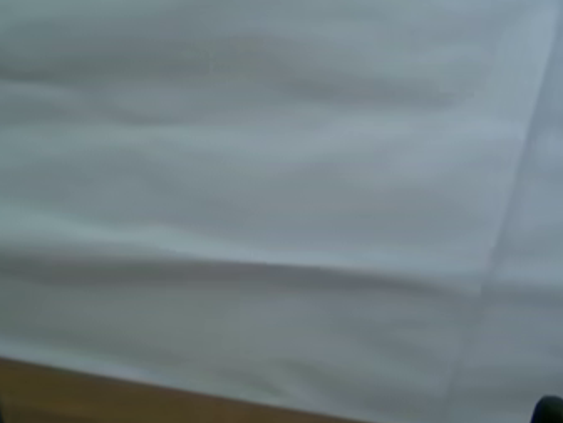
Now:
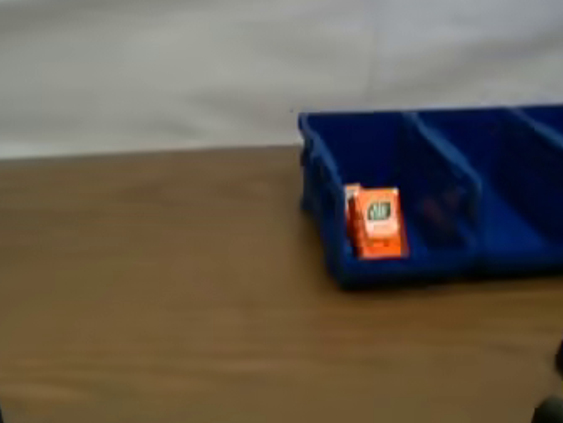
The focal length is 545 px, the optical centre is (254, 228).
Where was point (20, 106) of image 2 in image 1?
[129, 339]
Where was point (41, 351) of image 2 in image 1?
out of view
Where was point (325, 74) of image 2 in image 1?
[409, 371]
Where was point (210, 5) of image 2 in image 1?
[314, 297]
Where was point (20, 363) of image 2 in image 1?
out of view
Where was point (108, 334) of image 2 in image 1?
out of view
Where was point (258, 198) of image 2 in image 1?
out of view
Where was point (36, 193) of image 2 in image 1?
out of view
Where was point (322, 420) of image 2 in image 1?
out of view
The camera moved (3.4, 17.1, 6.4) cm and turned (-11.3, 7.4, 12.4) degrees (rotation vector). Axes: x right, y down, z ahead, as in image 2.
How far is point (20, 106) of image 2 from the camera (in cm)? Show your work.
In image 1: (129, 339)
Lens distortion: small
Corrected for the turn = (129, 339) rotated by (11.3, -7.4, -12.4) degrees = (73, 265)
Parallax in y = 265 - 106 = 159 px
Pixels from centre = 265 - 228 = 37 px
Depth = (focal length × move down - pixels from centre × move ahead) / parallax = (545 × 17.1 - 37 × 6.4) / 159 = (9319.5 - 236.8) / 159 = 9082.7 / 159 = 57.1 cm
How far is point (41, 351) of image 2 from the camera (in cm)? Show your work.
In image 1: out of view, so can't triangulate
Depth by eye ≈ 34.4 cm
